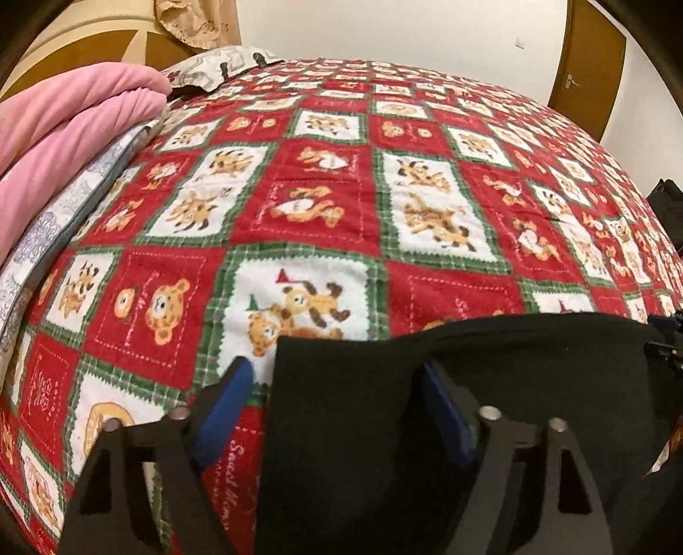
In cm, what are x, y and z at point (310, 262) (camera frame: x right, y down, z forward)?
(-1.3, -1.6, 14.8)

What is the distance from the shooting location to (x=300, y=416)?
3.76 inches

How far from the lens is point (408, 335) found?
116 mm

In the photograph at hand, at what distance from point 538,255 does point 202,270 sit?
247 millimetres

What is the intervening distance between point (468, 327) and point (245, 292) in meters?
0.12

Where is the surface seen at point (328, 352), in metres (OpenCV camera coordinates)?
(-0.002, 0.026, 0.109)

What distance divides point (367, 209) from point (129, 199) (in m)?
0.25

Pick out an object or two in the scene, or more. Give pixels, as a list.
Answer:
- grey-patterned pillow (46,230)

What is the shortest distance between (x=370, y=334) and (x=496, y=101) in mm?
836

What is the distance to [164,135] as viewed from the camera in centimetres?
29.2

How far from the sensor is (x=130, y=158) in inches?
10.04

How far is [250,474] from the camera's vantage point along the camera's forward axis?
0.09 meters

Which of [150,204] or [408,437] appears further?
[150,204]

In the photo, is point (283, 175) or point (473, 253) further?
point (283, 175)

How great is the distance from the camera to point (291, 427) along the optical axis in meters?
0.09

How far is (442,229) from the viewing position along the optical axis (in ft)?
0.57

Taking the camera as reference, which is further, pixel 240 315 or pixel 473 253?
pixel 473 253

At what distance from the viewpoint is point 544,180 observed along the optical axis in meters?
0.24
